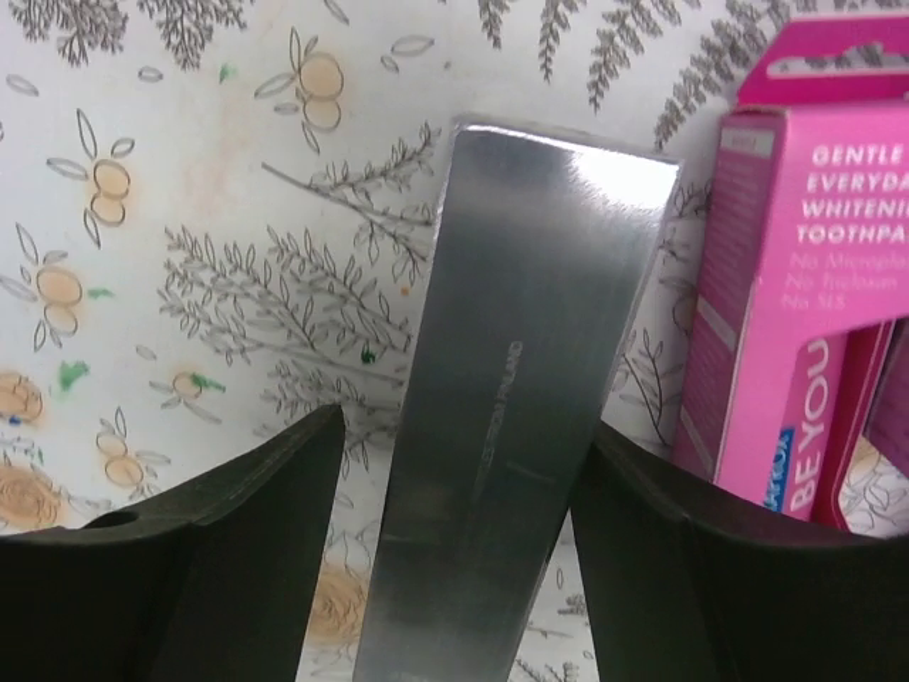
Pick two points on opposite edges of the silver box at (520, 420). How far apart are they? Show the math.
Real size: about 3.7 cm
Edges: (406, 397), (594, 435)
Apparent size = sqrt((594 - 406)^2 + (435 - 397)^2) = 192 px
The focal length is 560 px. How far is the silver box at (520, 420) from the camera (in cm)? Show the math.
Distance from the camera = focal length * real size / apparent size = 560 * 3.7 / 192 = 10.8 cm
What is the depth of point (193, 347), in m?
0.156
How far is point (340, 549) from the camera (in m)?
0.180
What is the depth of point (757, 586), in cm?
5.3
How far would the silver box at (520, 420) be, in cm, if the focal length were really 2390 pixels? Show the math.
Distance from the camera = focal length * real size / apparent size = 2390 * 3.7 / 192 = 46.1 cm
